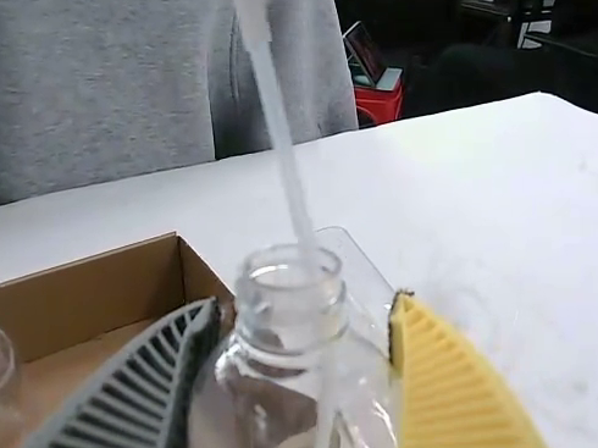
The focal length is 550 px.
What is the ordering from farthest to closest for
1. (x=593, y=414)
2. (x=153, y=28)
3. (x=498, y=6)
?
(x=498, y=6), (x=153, y=28), (x=593, y=414)

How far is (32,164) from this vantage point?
16.91 inches

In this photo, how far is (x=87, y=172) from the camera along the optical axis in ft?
1.484

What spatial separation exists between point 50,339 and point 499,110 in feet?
1.707

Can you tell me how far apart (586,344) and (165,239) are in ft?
0.797

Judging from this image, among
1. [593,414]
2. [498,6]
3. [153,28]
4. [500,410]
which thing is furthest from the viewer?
[498,6]

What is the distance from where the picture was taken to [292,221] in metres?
0.414

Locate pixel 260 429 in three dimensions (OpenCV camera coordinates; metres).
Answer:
(-0.007, 0.036, 0.099)

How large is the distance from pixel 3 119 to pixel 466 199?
1.203 feet

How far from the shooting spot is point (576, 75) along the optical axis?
4.622ft

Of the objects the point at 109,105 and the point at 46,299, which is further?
the point at 109,105

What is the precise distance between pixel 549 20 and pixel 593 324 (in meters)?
1.388

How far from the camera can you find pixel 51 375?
0.290 m

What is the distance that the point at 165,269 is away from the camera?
32.0 centimetres

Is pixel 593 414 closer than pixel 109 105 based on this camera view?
Yes

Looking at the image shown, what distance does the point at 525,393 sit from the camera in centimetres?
28.6

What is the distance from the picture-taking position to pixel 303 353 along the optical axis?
10.0cm

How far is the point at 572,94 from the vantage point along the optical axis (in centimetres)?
142.9

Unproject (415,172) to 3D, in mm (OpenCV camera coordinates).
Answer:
(103, -45, 489)

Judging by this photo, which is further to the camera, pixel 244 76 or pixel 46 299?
pixel 244 76

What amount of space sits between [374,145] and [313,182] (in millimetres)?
98

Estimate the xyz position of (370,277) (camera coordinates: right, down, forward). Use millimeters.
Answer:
(46, 35, 360)

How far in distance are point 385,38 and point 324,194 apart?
1642mm
